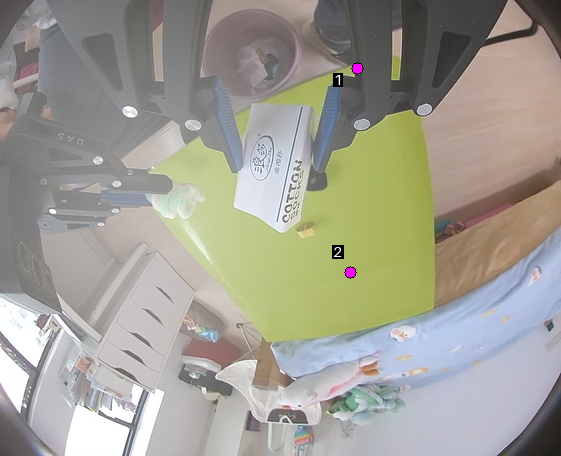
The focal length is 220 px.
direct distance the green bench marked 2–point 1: 38.4 cm.
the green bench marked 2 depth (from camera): 38.7 cm.
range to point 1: 5.4 cm.
